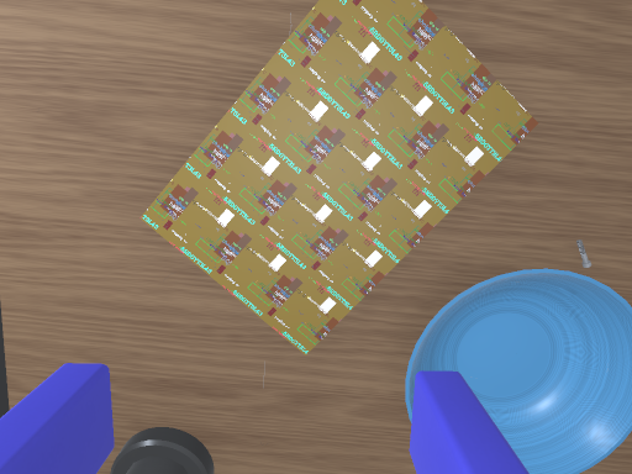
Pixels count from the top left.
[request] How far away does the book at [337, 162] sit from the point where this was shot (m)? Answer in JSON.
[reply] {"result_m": 0.30}
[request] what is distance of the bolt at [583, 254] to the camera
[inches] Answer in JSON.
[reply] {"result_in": 13}
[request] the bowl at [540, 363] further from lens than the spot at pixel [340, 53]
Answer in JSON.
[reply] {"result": true}
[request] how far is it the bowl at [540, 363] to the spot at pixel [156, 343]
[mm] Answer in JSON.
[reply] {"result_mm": 331}
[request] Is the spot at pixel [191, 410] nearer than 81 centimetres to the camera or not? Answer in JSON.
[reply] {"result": true}
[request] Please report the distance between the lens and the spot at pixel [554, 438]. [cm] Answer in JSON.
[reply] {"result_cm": 35}
